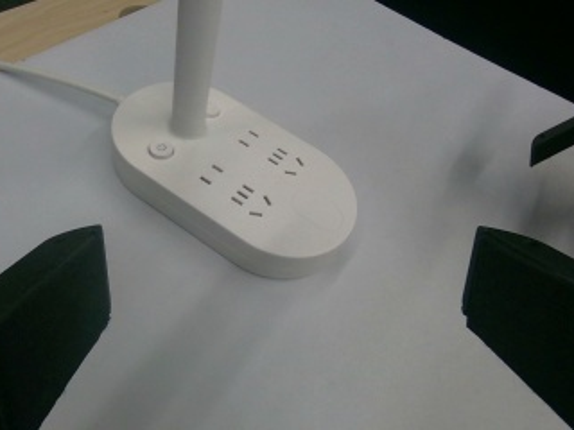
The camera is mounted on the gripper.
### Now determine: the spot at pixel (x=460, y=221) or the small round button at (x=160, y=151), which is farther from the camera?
spot at pixel (x=460, y=221)

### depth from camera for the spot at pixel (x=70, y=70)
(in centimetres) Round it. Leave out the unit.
30

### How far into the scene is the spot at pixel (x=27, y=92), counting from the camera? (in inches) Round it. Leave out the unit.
11

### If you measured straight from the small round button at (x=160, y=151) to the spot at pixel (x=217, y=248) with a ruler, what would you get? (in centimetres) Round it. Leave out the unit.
7

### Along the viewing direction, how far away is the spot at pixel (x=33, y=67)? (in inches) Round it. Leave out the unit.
12

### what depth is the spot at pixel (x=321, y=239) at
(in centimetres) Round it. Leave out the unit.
24

